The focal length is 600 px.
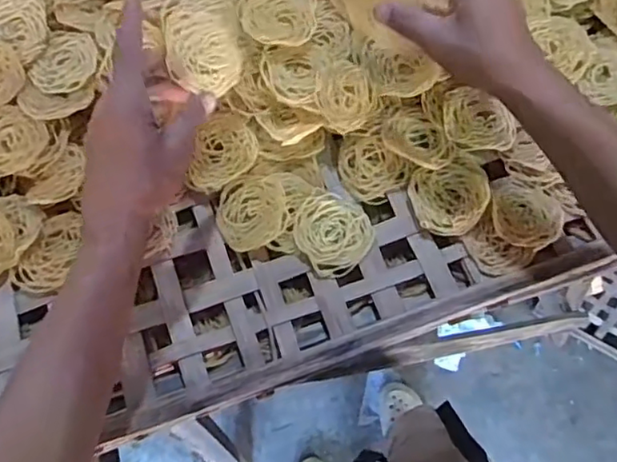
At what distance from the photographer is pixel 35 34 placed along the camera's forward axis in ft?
1.76

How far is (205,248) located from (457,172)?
0.23 metres

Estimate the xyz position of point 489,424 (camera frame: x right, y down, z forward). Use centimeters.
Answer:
(39.8, 42.5, 131.1)

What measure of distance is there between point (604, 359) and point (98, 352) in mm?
1238

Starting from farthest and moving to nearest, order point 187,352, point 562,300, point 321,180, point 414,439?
point 562,300
point 414,439
point 321,180
point 187,352

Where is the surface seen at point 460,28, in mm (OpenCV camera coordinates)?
(110, -147, 432)

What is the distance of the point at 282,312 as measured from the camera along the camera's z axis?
0.49 m

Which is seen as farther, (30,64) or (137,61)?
(30,64)

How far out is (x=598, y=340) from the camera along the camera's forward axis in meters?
1.33

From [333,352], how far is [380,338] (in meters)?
0.04

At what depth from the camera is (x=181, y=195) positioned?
21.02 inches

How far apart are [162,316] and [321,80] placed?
0.779ft

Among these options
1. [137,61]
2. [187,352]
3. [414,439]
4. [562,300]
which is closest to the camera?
[137,61]

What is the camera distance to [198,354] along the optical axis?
47.2cm

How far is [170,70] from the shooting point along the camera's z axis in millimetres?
463

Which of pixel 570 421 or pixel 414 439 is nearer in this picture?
pixel 414 439

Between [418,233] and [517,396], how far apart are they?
3.197 ft

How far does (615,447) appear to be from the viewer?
126.1 cm

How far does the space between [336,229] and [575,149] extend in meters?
0.20

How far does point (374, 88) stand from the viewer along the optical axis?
0.54 metres

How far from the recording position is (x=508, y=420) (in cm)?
131.4

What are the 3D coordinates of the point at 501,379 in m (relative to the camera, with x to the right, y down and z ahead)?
(0.435, 0.335, 1.343)

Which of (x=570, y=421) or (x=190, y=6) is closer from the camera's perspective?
(x=190, y=6)
